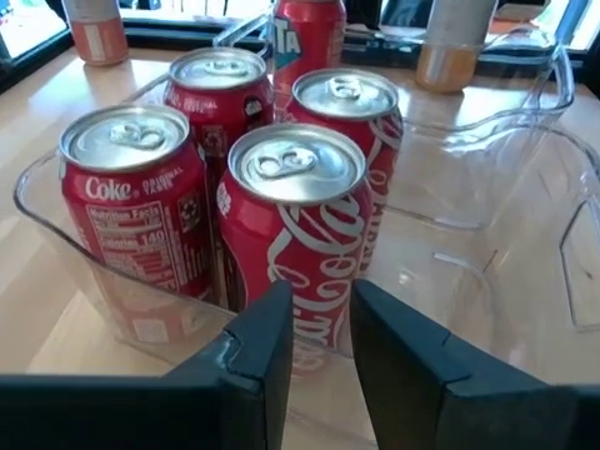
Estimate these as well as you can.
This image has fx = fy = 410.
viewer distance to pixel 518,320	0.27 m
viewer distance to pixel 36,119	0.42 m
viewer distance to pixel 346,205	0.14 m
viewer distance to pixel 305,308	0.16 m
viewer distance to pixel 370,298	0.09 m
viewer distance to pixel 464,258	0.30 m
